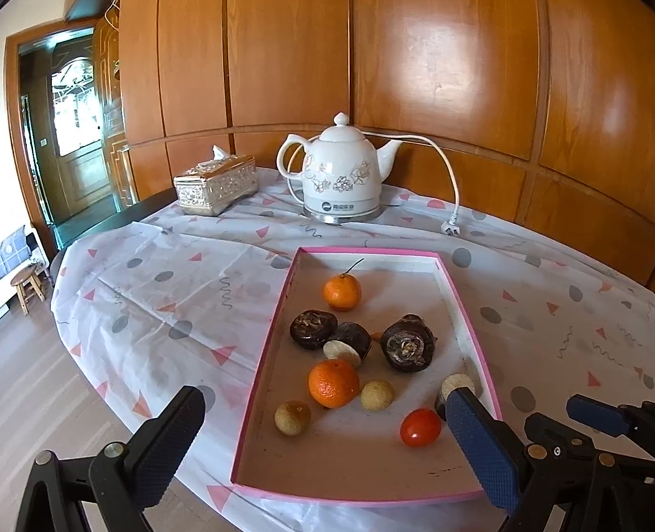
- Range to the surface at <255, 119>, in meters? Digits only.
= 0.698
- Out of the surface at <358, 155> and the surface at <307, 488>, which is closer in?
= surface at <307, 488>
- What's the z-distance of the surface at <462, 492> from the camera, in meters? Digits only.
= 0.141
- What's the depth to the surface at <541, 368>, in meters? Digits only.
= 0.237
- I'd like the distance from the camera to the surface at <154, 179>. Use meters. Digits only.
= 1.070
